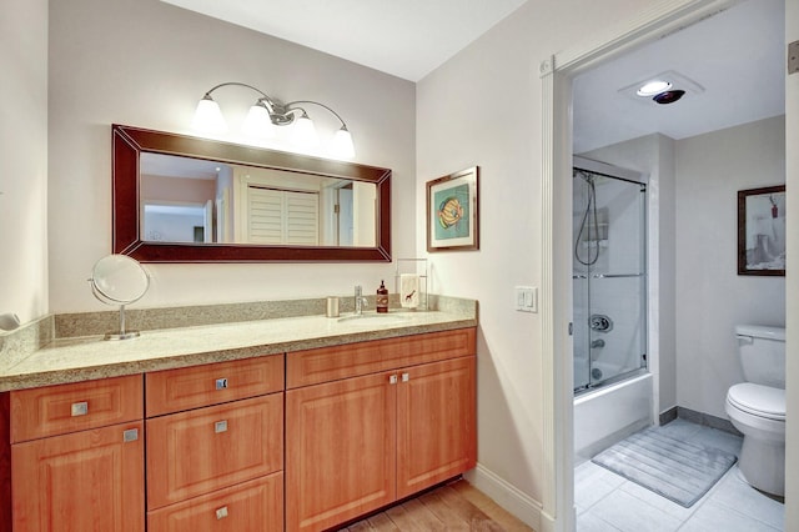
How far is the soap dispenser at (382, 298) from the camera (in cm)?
219.3
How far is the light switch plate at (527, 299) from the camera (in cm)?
169.7
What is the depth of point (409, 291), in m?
2.221
